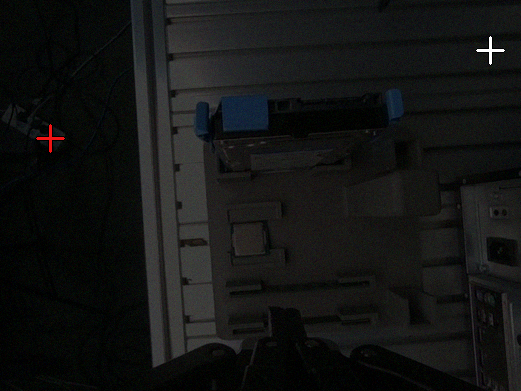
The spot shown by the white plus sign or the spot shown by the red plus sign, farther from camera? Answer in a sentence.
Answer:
The spot shown by the red plus sign is the farther one.
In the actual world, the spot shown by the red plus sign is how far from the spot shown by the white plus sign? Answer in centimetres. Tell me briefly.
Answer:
127.1 cm
